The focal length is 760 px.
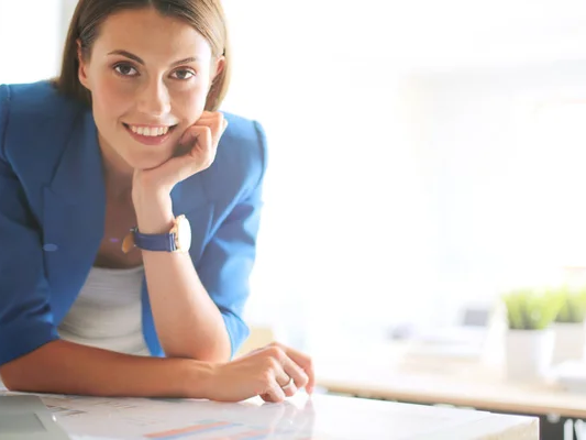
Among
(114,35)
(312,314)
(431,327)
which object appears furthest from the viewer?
(431,327)

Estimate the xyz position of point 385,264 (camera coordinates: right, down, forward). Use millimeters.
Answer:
(905, 436, 7430)

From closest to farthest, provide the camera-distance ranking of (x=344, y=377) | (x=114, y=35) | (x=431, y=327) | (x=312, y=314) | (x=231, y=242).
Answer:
(x=114, y=35) → (x=231, y=242) → (x=344, y=377) → (x=312, y=314) → (x=431, y=327)

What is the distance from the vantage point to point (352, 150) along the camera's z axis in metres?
6.96

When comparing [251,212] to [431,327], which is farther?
[431,327]

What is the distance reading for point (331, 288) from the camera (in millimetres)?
6621

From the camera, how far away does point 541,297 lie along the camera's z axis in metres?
2.53

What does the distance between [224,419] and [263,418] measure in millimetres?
47

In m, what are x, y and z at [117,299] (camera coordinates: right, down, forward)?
(-0.31, 0.14, 1.32)

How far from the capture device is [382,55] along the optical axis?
23.7 ft

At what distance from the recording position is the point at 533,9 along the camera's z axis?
19.4ft

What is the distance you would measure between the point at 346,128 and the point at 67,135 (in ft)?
18.8

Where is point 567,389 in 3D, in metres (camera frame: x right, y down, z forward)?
(0.79, 0.49, 2.17)

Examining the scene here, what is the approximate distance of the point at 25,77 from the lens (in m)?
2.39

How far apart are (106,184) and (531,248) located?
6363 mm

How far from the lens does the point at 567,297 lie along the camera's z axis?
99.9 inches

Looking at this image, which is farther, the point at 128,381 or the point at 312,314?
the point at 312,314

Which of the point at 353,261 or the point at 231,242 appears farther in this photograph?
the point at 353,261

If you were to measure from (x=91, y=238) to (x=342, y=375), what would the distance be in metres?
1.34

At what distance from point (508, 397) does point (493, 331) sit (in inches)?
81.6

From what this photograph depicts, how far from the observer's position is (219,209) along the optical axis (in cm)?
125

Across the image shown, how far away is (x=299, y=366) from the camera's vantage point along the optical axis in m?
1.13

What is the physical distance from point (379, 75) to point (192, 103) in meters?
6.49
